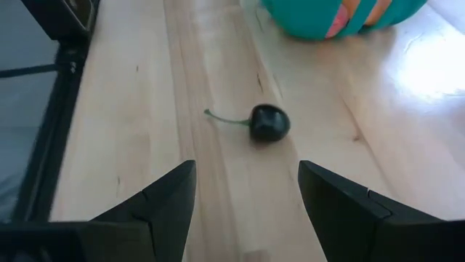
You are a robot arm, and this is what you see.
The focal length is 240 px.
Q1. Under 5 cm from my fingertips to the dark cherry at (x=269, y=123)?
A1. Yes

